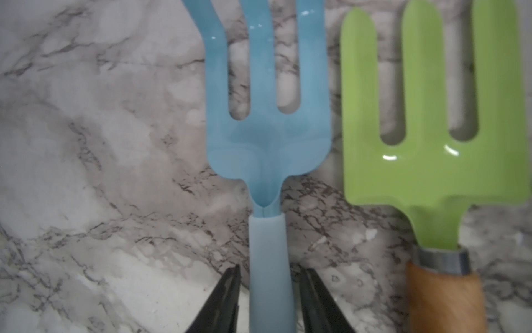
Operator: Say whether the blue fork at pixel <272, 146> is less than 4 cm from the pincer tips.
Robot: No
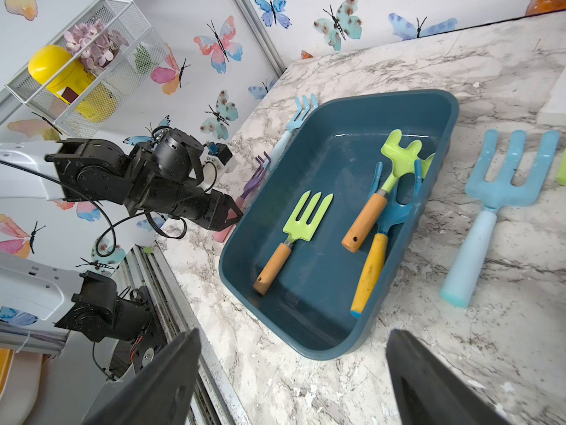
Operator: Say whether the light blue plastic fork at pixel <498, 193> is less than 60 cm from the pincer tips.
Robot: Yes
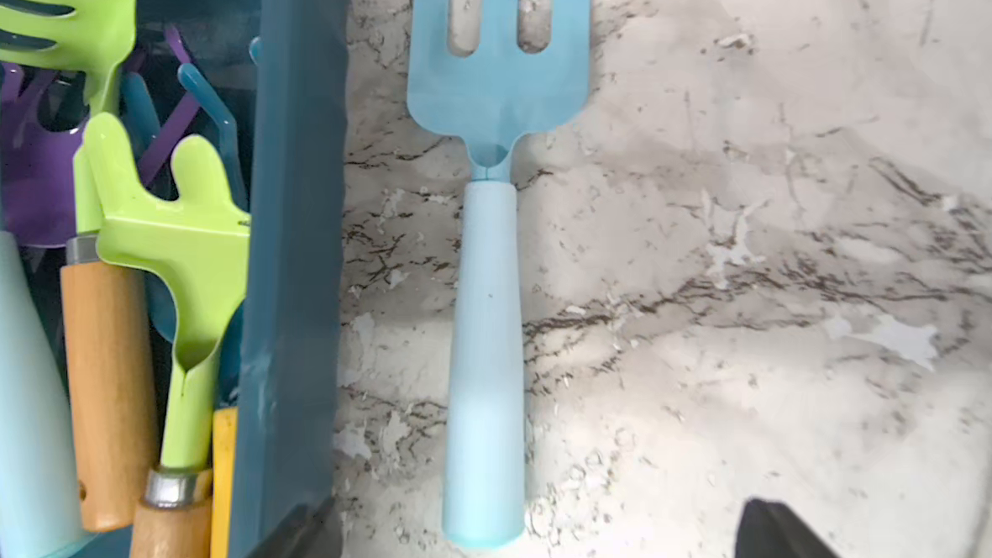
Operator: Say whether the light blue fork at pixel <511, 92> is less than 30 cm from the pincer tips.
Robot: Yes
